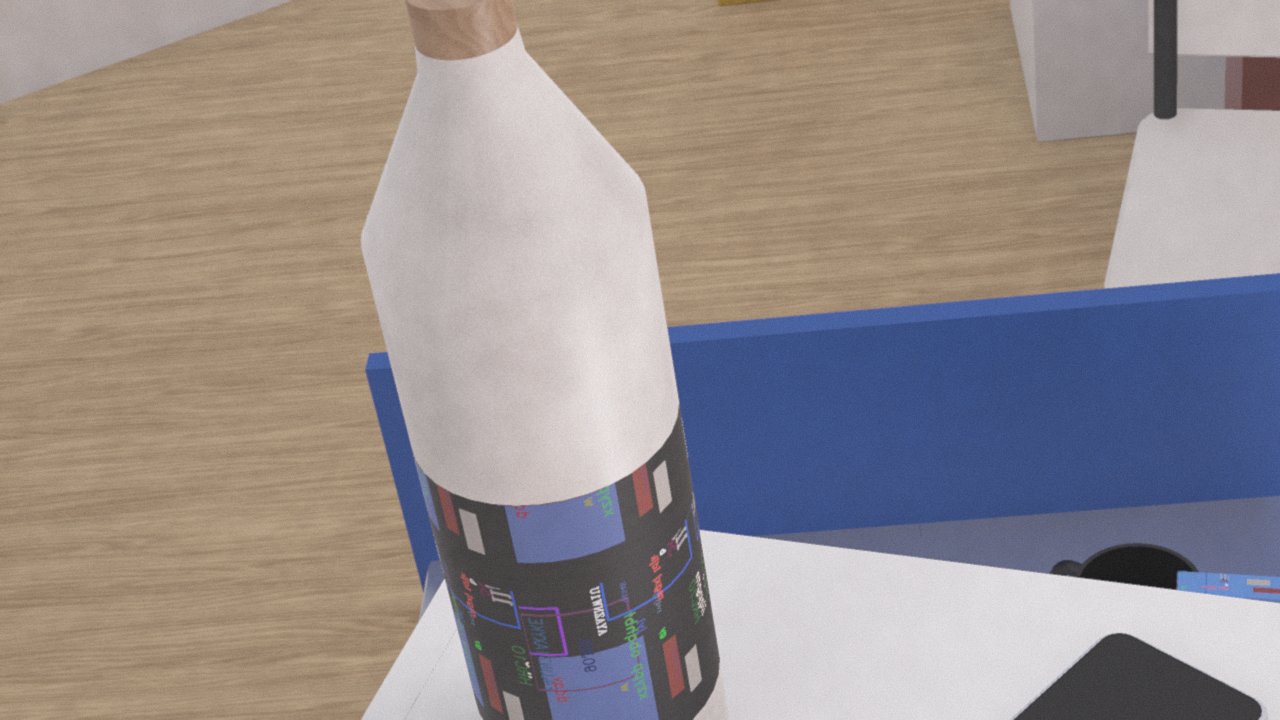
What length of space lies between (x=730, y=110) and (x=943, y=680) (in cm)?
300.8

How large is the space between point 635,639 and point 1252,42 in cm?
207.2

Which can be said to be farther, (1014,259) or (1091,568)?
(1014,259)

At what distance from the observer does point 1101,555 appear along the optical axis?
139.6 cm

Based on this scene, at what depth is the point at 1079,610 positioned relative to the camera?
832 millimetres

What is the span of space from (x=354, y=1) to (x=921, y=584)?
3.608 metres

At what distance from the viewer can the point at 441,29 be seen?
61.7cm

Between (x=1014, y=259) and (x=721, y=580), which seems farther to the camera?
(x=1014, y=259)

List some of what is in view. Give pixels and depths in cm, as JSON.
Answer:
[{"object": "bottle", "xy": [539, 388], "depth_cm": 65.5}]

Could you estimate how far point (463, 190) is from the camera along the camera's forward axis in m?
0.632

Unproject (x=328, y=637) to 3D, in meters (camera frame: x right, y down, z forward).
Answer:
(-0.399, 0.356, 2.825)

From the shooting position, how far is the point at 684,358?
152.5cm

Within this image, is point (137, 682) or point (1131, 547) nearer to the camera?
point (1131, 547)

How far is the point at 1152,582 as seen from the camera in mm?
1411

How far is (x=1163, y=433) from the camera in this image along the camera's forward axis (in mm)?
1547

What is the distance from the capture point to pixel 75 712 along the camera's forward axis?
9.110 feet

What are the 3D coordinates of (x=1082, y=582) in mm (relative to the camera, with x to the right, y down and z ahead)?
(169, 85, 844)

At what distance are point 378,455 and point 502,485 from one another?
2467mm
